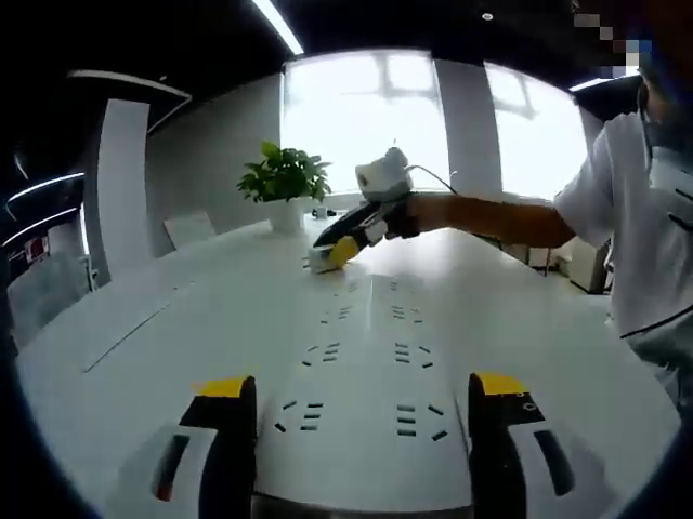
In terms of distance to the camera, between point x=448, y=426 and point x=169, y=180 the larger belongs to point x=169, y=180.
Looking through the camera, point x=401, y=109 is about 1.96 meters away.
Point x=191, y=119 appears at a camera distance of 1.91 meters.
